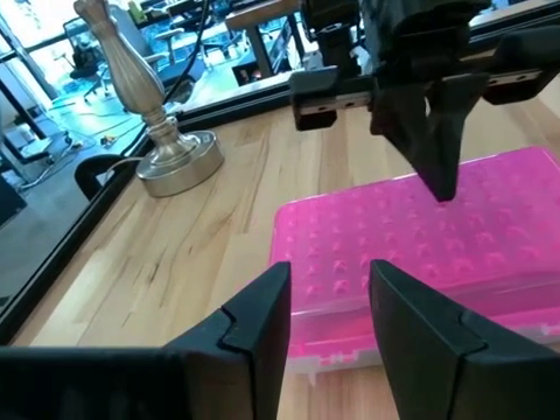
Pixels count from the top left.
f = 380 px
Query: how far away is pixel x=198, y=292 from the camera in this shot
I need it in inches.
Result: 14.0 in
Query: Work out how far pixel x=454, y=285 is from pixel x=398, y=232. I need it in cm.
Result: 5.3 cm
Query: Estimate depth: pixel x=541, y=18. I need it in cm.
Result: 54.8 cm
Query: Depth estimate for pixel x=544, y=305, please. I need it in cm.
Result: 18.7 cm
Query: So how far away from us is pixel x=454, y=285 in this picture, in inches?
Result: 7.7 in
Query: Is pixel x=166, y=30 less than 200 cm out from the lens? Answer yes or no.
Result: No
